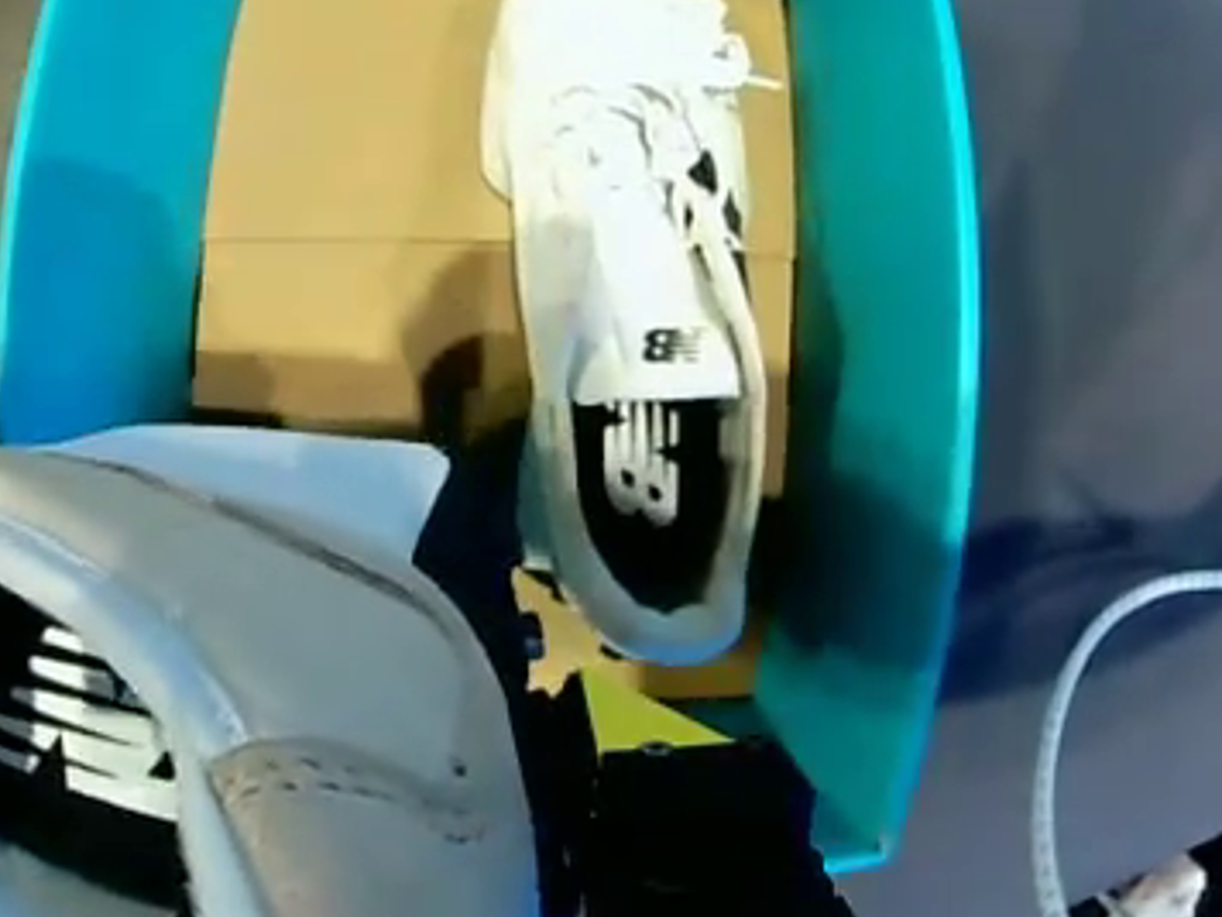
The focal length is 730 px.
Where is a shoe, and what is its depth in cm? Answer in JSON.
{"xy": [616, 77], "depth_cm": 23.0}
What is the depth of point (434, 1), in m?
0.31
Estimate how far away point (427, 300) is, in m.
0.32
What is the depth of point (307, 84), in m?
0.32
